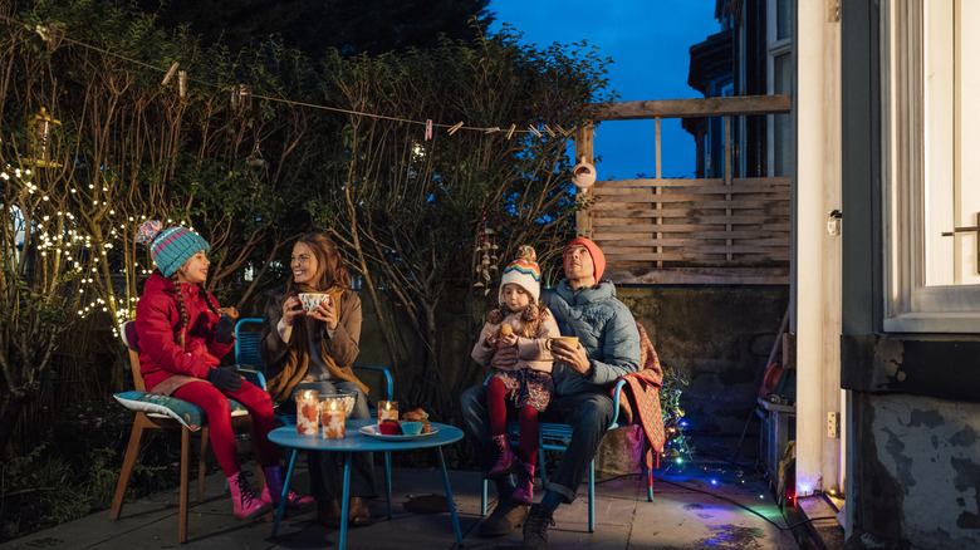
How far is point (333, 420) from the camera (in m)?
3.324
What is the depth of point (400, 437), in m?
3.416
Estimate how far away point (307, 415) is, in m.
3.422
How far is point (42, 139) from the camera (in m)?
4.395
